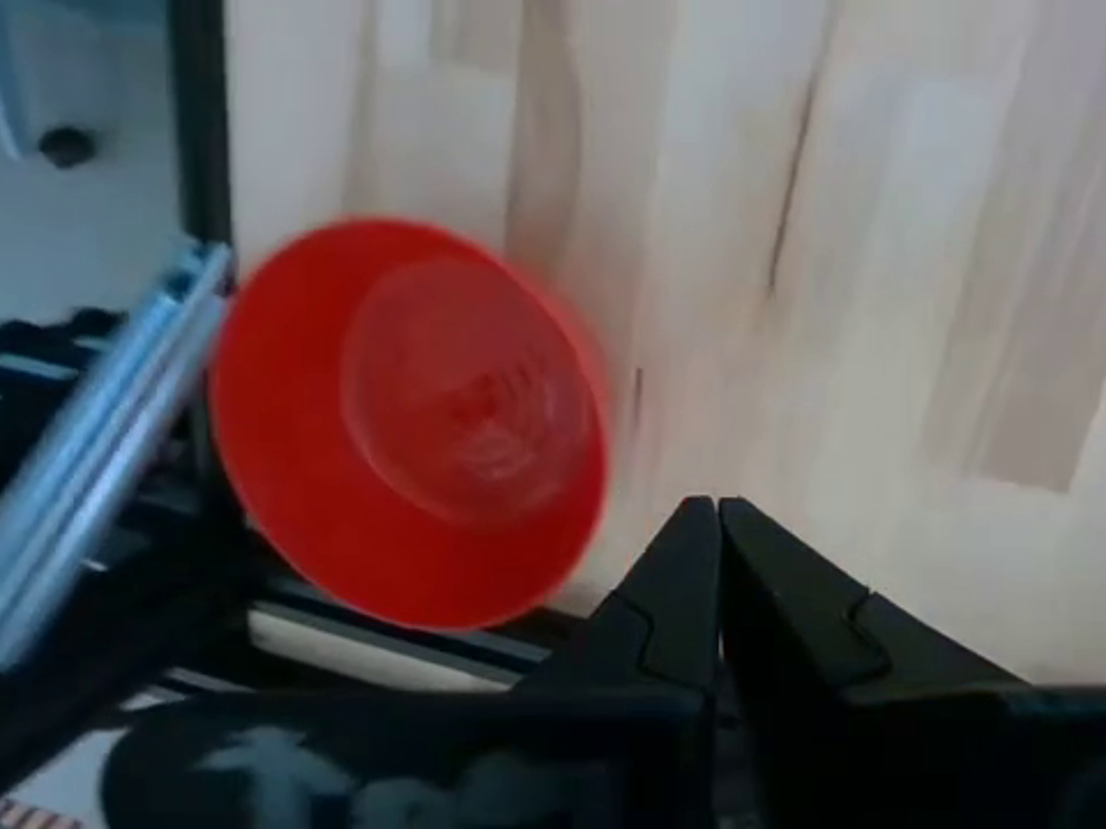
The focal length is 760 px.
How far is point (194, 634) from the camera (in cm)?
25.0
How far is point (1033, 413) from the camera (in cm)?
20.6
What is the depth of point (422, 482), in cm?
25.5
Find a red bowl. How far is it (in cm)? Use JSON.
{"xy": [411, 427], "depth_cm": 25.0}
